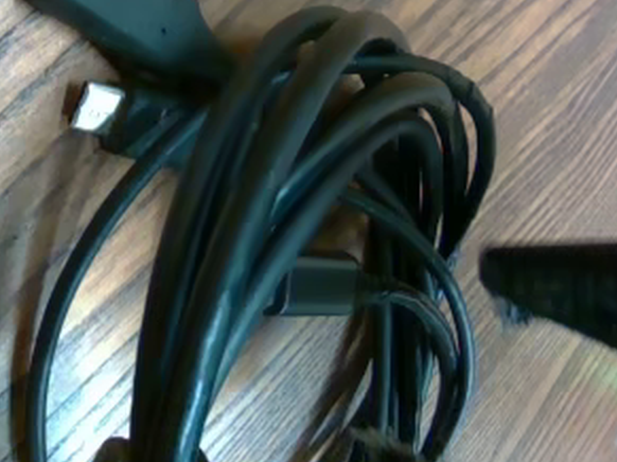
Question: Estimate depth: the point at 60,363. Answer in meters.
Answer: around 0.111 meters

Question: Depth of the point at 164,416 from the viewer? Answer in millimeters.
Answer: around 76 millimeters

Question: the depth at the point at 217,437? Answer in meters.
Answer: around 0.144 meters

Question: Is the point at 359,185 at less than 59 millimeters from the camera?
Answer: no

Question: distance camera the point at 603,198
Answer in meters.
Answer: around 0.249 meters

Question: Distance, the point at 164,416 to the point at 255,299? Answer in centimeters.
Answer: around 1.9 centimeters

